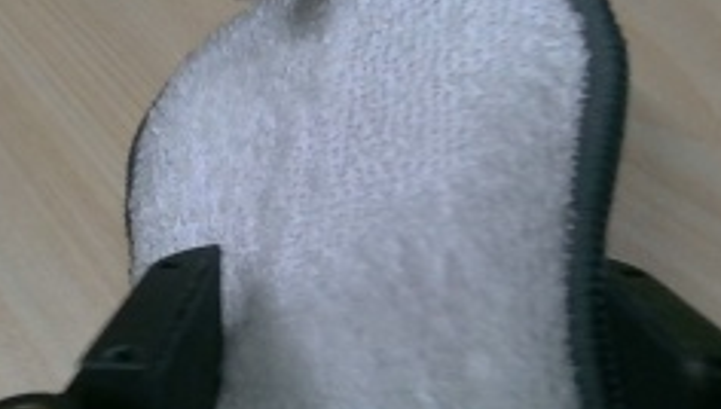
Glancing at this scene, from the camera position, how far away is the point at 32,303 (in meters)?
0.135

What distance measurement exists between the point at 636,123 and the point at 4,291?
13.9 cm

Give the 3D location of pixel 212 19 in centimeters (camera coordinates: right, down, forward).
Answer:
(-3.7, -4.6, 16.6)

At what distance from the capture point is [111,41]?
16.6 cm

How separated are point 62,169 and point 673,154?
0.133 metres

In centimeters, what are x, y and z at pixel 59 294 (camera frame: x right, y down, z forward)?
(-6.3, 1.9, 13.6)

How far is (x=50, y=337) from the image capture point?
5.16 inches

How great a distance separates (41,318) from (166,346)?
0.255 ft

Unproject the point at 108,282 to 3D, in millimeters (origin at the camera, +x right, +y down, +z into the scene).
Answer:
(-53, 16, 136)

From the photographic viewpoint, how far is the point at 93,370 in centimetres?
6.6

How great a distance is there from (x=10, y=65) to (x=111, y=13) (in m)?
0.028

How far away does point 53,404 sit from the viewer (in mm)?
63

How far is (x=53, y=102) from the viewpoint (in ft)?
0.520

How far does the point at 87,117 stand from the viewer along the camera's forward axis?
0.156 m

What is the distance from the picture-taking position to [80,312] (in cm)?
13.3

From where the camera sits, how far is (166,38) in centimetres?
16.5
